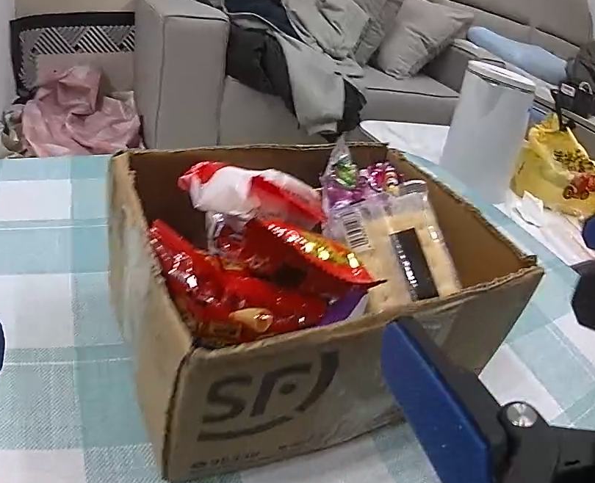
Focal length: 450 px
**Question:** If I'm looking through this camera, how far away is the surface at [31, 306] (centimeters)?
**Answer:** Around 36.0 cm.

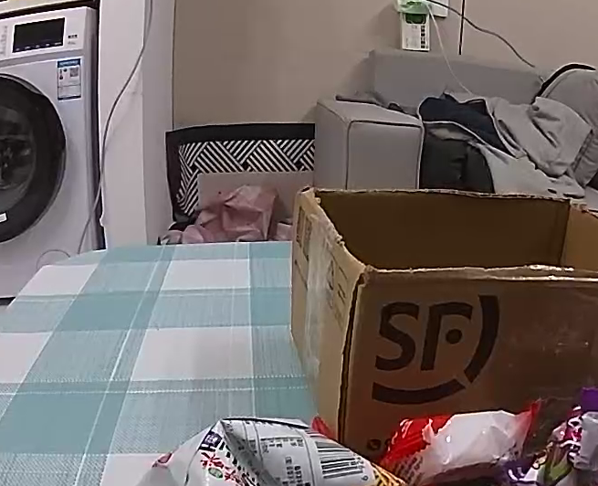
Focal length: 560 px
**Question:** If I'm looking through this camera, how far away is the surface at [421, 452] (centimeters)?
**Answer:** Around 27.6 cm.

